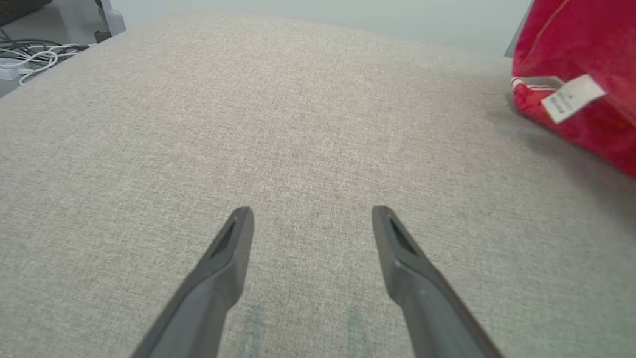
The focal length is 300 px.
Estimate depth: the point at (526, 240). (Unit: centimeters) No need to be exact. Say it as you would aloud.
Seventeen centimetres

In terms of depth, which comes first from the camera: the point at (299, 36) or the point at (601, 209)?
The point at (601, 209)

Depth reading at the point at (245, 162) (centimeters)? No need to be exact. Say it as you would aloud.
Nineteen centimetres

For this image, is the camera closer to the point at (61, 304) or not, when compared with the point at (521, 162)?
Yes

